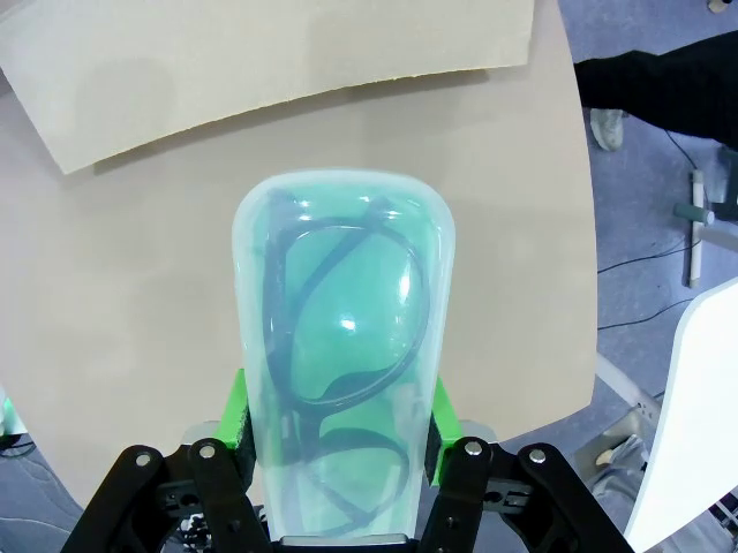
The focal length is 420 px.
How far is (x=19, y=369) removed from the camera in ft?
0.981

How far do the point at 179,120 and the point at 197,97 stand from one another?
0.021 m

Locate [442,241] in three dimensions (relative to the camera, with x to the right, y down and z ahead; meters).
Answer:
(0.019, -0.011, 0.106)

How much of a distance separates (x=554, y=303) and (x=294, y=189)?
1.024 ft

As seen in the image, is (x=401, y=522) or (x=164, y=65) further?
(x=164, y=65)

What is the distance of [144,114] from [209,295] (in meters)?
0.144

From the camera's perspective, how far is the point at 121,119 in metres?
0.221

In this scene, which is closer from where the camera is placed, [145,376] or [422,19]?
[422,19]

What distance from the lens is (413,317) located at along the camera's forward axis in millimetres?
109

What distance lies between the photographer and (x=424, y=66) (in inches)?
9.73

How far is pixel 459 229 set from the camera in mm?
316

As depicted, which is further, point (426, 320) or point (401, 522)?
point (401, 522)

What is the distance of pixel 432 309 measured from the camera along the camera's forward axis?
110 mm

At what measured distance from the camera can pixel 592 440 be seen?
1655 mm

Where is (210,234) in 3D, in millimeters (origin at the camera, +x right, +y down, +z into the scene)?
(-118, -37, 291)

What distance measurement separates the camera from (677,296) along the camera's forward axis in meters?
1.492

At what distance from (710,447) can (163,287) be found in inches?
33.92
